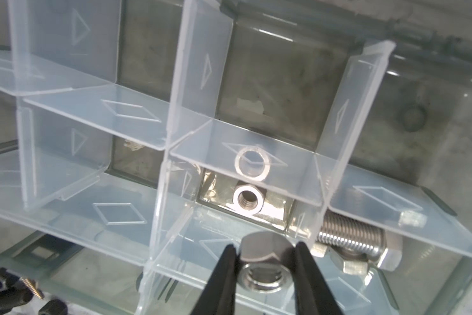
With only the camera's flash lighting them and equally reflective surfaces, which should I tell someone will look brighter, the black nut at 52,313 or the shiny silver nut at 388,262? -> the shiny silver nut
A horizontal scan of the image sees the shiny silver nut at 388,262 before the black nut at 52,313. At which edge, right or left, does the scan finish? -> left
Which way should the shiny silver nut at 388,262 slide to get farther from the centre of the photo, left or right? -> right
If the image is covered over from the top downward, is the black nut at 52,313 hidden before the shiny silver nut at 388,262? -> no
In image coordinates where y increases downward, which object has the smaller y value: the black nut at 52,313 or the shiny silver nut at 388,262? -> the shiny silver nut
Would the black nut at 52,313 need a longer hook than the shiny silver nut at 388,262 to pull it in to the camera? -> yes
